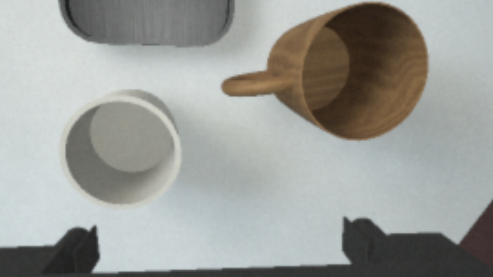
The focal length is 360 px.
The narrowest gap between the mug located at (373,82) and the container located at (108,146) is 3.7 cm.
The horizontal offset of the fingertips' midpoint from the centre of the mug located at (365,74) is 10.8 cm.
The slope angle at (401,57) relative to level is 88 degrees.
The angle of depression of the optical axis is 72 degrees.
